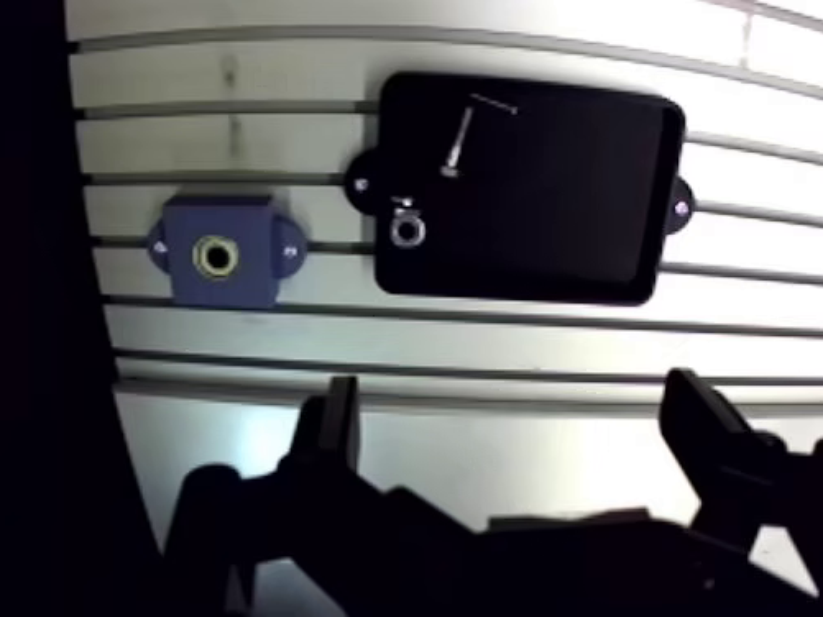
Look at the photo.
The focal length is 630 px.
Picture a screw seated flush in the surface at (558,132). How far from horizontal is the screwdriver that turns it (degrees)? 89 degrees
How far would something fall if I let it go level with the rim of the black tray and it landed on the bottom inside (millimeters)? 11 millimetres
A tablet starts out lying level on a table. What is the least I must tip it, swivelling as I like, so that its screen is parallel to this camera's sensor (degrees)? 28 degrees
